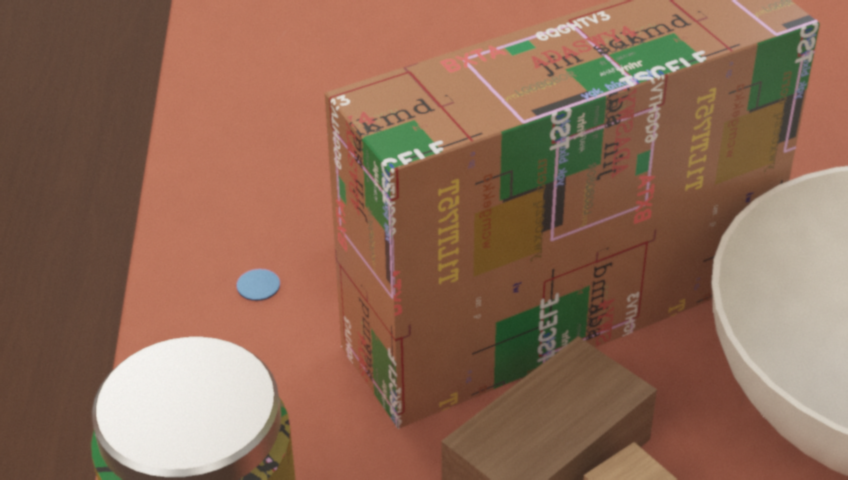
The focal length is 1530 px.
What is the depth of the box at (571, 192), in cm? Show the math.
True size ≈ 23.4 cm
Edges: (336, 268), (800, 119)
Size in pixels = sqrt((800 - 336)^2 + (268 - 119)^2) = 487 px
Distance = focal length * true size / size in pixels = 1530 * 23.4 / 487 = 73.5 cm
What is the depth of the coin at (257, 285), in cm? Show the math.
True size ≈ 2.2 cm
Edges: (237, 285), (279, 285)
Size in pixels = 279 - 237 = 42 px
Distance = focal length * true size / size in pixels = 1530 * 2.2 / 42 = 80.1 cm
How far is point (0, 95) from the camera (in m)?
2.474
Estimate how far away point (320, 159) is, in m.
0.884
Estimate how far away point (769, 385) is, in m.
0.655
